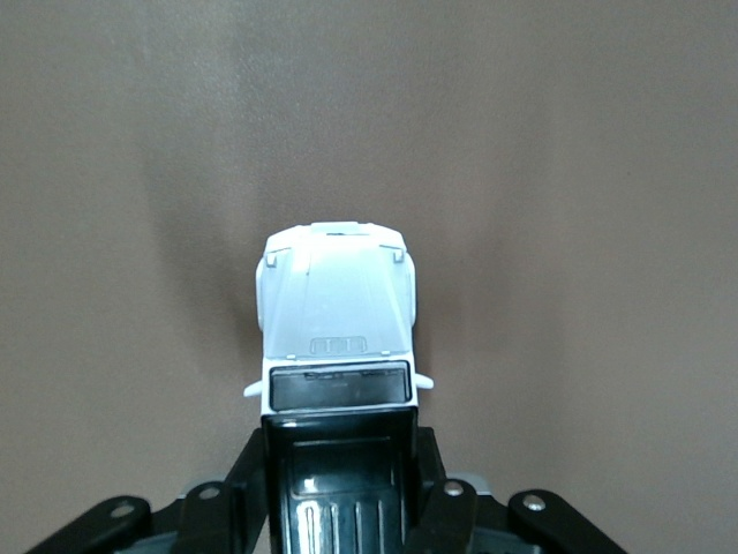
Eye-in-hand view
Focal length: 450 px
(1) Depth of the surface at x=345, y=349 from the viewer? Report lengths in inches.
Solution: Roughly 5.4in
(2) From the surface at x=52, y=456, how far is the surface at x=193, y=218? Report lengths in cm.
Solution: Roughly 10.5cm
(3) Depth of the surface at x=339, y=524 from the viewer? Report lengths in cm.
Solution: Roughly 12.6cm
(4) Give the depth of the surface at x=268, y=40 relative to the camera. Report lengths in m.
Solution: Roughly 0.151m
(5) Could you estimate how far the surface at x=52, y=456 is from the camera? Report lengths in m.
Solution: Roughly 0.166m
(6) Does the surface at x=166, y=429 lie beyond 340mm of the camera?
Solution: No
